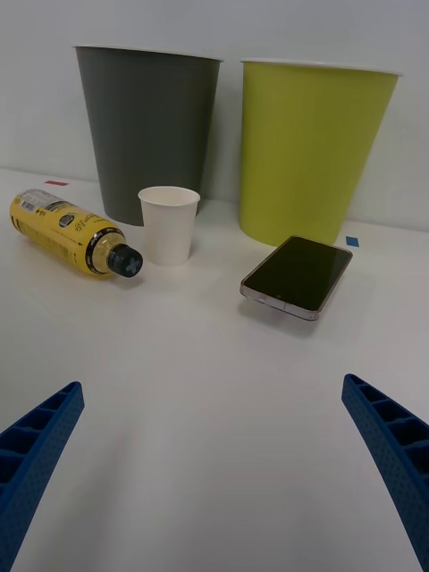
the gray bin at 148,125 depth (from camera)	45.6 cm
the yellow plastic bottle at 69,231 depth (from camera)	37.8 cm
the light green bin at 308,148 depth (from camera)	42.9 cm
the white paper cup at 170,223 depth (from camera)	39.9 cm
